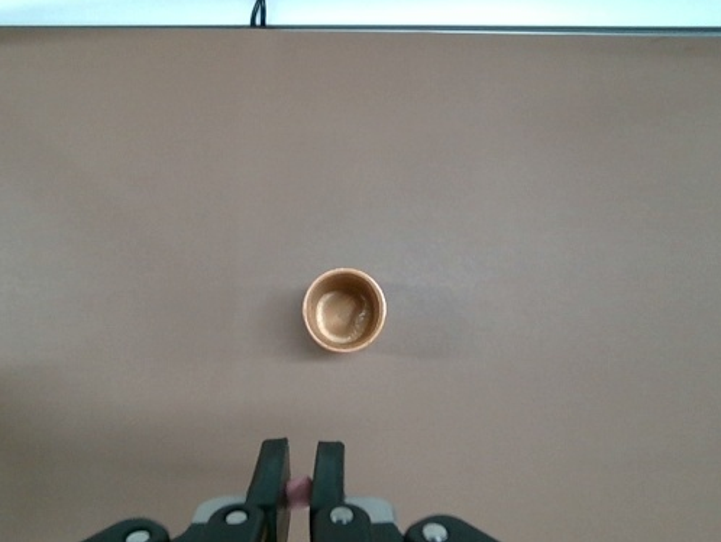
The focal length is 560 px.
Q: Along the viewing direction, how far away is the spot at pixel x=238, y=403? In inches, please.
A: 25.4
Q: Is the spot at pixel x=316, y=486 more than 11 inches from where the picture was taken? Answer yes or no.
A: No.
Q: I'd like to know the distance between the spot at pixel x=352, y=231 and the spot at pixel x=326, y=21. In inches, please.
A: 10.6
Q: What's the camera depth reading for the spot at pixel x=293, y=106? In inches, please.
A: 27.0
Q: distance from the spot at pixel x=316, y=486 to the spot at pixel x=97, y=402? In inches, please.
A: 23.5
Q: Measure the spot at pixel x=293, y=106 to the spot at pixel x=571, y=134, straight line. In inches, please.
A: 13.5
